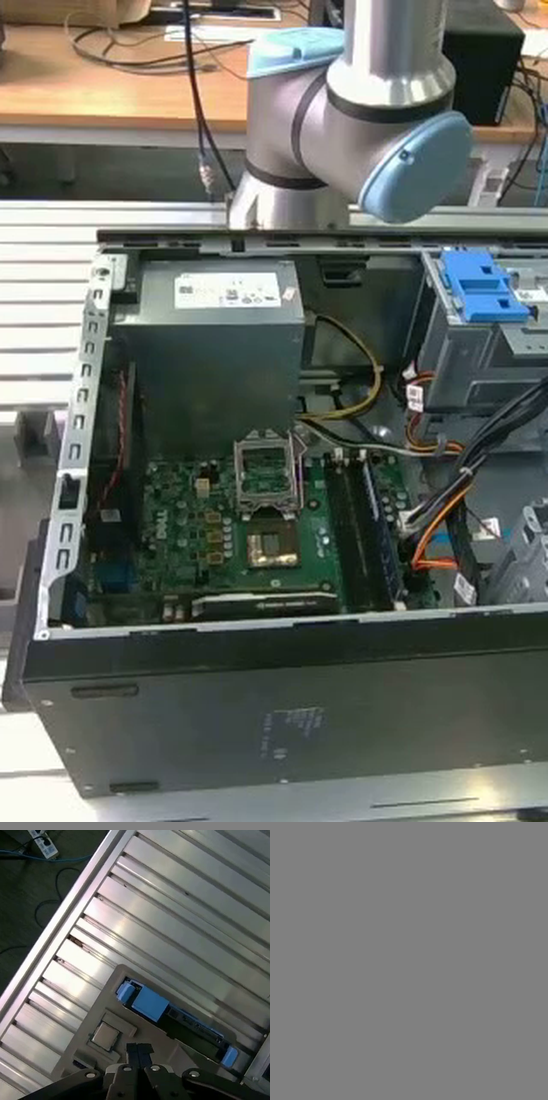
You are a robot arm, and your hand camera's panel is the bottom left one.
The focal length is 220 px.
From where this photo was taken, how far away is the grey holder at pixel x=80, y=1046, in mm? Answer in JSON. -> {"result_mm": 333}
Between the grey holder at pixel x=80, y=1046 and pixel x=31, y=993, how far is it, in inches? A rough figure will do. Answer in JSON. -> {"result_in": 4}
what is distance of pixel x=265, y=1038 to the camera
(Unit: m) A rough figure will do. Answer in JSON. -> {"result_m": 0.36}
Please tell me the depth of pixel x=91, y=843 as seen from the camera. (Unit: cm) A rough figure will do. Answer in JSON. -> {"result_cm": 122}
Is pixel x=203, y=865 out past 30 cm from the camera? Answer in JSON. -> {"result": true}
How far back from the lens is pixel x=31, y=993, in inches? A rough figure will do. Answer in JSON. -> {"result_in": 13}
